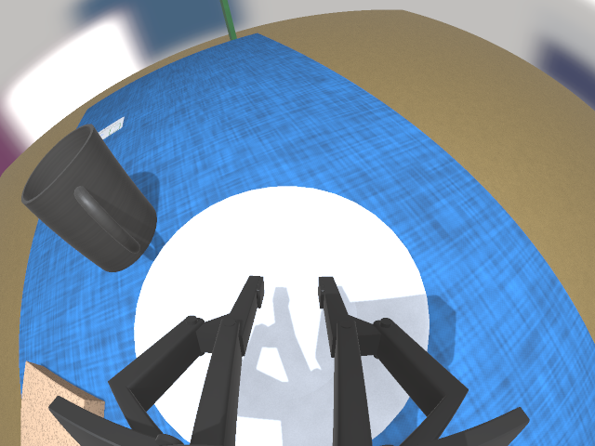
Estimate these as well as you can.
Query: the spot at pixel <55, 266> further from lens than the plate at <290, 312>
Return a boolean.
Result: true
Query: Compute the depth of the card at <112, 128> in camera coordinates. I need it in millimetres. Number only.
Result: 384
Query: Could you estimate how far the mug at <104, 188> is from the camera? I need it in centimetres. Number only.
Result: 15.6
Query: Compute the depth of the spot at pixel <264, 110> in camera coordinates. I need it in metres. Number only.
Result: 0.317
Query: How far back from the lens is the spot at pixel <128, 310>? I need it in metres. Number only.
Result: 0.177
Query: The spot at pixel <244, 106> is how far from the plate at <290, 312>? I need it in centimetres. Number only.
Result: 28.9
